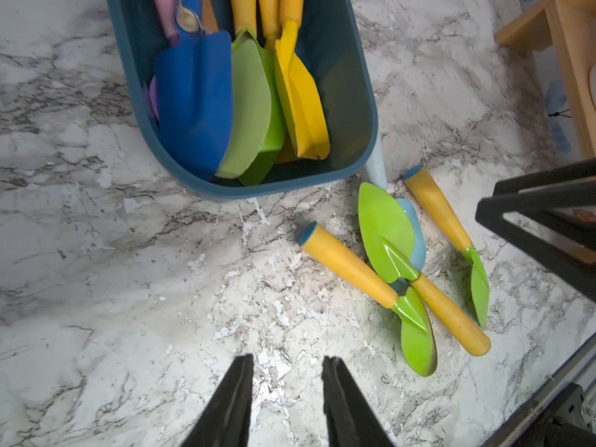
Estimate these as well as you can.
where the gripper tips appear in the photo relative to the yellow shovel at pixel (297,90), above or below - below
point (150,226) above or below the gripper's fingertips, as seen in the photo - above
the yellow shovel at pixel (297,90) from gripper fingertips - 8.0 inches
